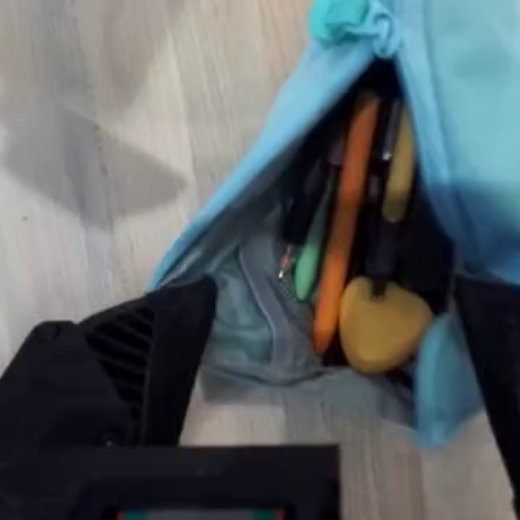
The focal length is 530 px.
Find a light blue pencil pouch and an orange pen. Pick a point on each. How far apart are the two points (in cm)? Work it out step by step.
Light blue pencil pouch: at (471, 49), depth ≈ 17.6 cm
Orange pen: at (332, 276), depth ≈ 23.1 cm
Gap in the image plane ≈ 9.1 cm
Depth gap = 23.1 − 17.6 = 5.5 cm
Straight-line distance = √(gap in the image plane² + depth gap²) = √(9.1² + 5.5²) = 10.6 cm
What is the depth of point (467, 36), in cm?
17.5
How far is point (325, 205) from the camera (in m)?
0.232
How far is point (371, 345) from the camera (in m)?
0.222
